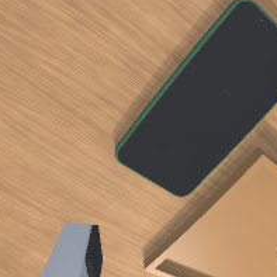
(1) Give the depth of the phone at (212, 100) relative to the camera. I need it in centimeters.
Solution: about 18.2 centimeters
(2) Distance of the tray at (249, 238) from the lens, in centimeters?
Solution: about 24.7 centimeters
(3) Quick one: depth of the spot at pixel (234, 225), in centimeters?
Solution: about 23.9 centimeters
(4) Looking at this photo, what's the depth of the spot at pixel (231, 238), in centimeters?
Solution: about 24.6 centimeters
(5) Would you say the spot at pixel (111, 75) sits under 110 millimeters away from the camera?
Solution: no
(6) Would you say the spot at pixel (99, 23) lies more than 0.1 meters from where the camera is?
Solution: yes
